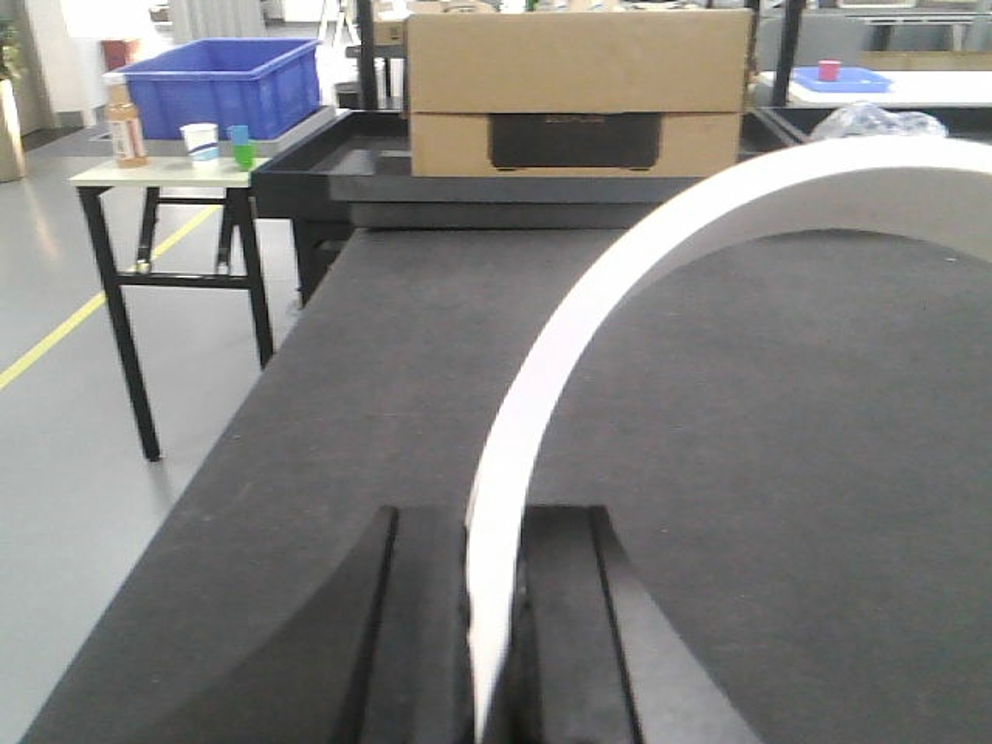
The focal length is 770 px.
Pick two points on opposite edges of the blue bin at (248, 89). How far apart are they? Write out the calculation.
Actual size ~ 45.5 cm
Edges: (129, 89), (318, 89)
Size in pixels = 318 - 129 = 189 px
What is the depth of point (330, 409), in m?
0.70
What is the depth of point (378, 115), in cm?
190.3
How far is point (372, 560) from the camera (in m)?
0.09
